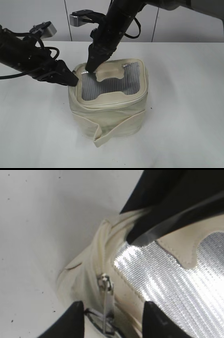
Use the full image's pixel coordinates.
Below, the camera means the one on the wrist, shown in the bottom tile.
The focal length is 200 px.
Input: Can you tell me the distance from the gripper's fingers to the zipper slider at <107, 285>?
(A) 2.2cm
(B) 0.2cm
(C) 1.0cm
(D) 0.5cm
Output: (A)
